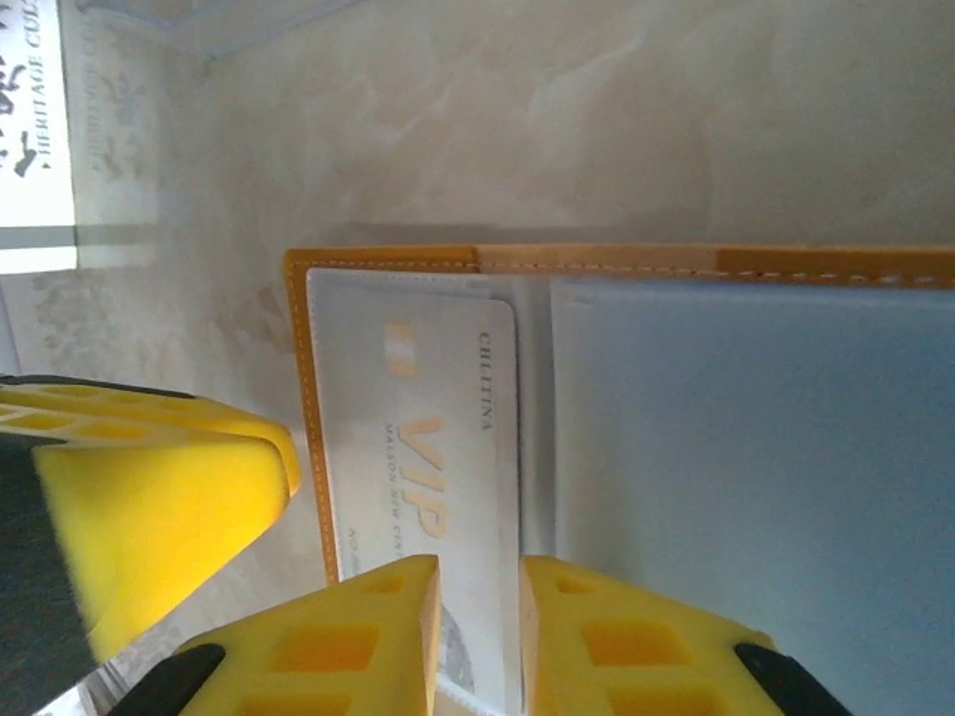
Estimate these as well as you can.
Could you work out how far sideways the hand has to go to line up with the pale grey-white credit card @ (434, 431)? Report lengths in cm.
1 centimetre to the left to line up with the pale grey-white credit card @ (434, 431).

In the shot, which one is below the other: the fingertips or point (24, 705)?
Point (24, 705) appears below the fingertips in the shot.

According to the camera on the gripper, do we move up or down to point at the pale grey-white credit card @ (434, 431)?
It has to go up to point at the pale grey-white credit card @ (434, 431).

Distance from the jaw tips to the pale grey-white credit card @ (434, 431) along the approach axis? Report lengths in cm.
3 centimetres in the pointing direction.

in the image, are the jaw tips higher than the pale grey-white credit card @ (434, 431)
No.

